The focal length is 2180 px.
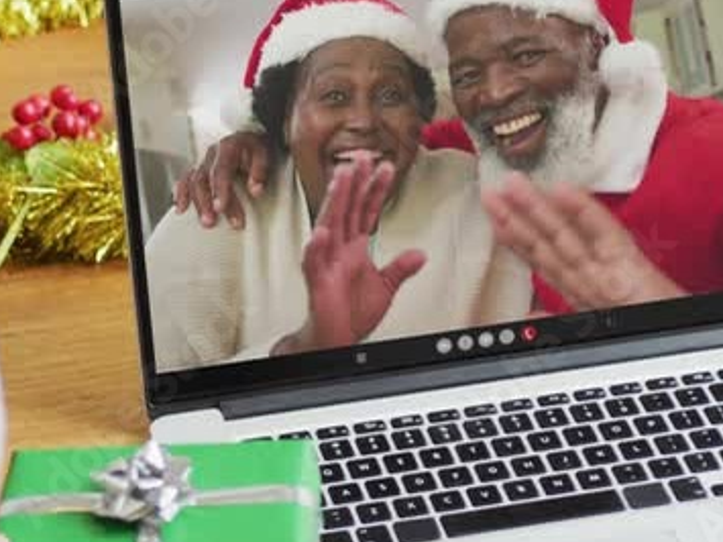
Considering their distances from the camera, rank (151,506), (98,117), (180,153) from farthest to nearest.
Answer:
(98,117) → (180,153) → (151,506)

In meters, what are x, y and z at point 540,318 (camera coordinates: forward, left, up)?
(1.25, -0.10, -0.03)

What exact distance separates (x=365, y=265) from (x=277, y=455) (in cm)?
20

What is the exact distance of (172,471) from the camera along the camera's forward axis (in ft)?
3.39

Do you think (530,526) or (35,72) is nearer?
(530,526)

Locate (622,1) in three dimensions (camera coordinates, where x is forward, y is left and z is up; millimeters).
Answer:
(1243, -148, 154)

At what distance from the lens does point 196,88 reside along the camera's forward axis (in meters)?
1.21

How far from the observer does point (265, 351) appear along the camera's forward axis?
1.22 metres

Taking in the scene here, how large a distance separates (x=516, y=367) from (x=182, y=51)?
26 centimetres

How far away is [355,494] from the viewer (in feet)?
3.82

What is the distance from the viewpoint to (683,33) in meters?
1.25

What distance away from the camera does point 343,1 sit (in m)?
1.22

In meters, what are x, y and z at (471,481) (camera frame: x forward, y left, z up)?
(1.18, -0.06, -0.11)

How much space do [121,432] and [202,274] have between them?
0.10m

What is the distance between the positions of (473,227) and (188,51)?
0.19m

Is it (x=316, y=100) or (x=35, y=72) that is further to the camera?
(x=35, y=72)

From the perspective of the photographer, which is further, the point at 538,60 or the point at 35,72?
the point at 35,72

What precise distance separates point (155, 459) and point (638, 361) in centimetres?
35

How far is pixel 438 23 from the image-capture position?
4.04 ft

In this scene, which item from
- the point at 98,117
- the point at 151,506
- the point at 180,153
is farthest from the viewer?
the point at 98,117

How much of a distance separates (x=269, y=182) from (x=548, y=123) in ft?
0.54

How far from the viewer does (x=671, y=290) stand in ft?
4.14

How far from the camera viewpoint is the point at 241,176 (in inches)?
47.7
